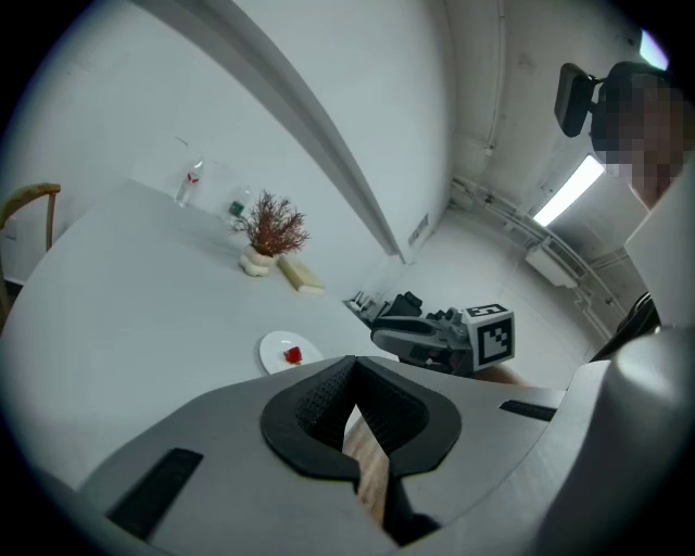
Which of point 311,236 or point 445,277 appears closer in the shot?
point 311,236

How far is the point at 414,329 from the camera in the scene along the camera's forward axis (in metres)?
0.26

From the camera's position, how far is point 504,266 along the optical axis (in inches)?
93.69

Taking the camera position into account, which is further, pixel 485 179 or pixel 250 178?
pixel 485 179

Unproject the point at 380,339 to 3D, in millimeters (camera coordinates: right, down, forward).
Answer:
(40, 85, 213)

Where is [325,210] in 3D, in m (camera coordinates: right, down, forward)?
(-0.197, -0.509, 1.193)

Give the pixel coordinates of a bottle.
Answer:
(190, 186)

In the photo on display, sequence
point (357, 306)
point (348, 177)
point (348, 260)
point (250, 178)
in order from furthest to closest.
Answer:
point (357, 306)
point (348, 260)
point (348, 177)
point (250, 178)

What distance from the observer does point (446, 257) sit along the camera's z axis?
2.86 meters

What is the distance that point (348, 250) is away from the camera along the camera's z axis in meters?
1.74

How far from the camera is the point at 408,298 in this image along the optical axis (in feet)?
8.89

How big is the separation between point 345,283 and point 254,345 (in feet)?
6.30

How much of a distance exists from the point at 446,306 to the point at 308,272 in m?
2.78

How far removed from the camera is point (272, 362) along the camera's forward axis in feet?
0.88

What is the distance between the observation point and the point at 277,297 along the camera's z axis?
499 mm

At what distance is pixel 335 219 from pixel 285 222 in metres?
0.92

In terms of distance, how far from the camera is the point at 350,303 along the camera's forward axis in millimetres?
2411

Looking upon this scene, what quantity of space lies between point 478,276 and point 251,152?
3.46 meters

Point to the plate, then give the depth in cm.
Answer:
(274, 346), 30.7 cm
